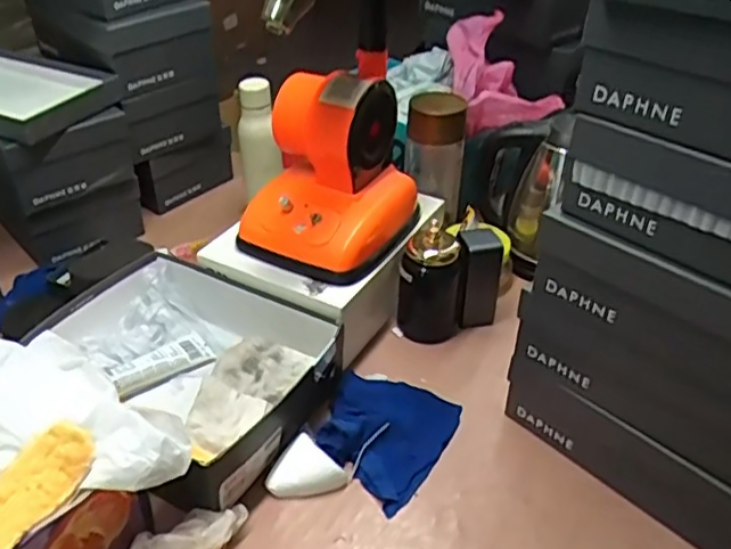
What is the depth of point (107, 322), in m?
0.813
